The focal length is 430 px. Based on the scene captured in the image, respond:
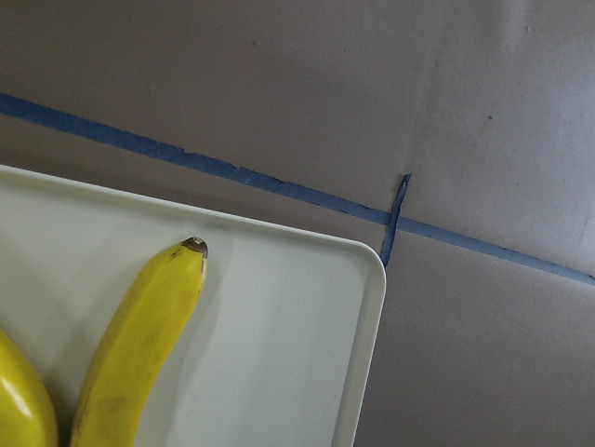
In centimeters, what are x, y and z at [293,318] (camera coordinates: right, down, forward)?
(-0.3, 6.5, 30.1)

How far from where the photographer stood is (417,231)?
351mm

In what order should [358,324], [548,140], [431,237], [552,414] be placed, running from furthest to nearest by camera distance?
[552,414] → [548,140] → [431,237] → [358,324]

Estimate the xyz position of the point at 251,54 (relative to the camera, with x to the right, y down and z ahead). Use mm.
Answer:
(-29, -107, 271)

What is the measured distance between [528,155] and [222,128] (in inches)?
11.72

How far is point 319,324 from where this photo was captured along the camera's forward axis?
0.312 meters

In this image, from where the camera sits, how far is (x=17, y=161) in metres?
0.219

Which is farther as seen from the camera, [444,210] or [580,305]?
[580,305]

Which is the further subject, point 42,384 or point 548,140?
point 548,140

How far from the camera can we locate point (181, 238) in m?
0.260

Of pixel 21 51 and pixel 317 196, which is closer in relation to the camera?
pixel 21 51

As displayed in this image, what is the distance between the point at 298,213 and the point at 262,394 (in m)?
0.126

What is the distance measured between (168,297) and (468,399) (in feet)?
1.016

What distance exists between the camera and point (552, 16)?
1.325ft

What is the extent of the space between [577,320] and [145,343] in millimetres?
462

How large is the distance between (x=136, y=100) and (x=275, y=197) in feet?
0.337

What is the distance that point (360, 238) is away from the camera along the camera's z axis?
0.324m

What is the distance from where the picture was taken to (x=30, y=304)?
22.6 cm

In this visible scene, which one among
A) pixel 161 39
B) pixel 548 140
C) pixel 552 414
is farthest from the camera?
pixel 552 414

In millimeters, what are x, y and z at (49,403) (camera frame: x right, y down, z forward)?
(-125, 90, 218)

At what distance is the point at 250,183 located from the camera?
0.916 ft

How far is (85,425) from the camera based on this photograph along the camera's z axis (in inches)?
8.30

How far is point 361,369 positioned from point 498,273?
0.562 feet
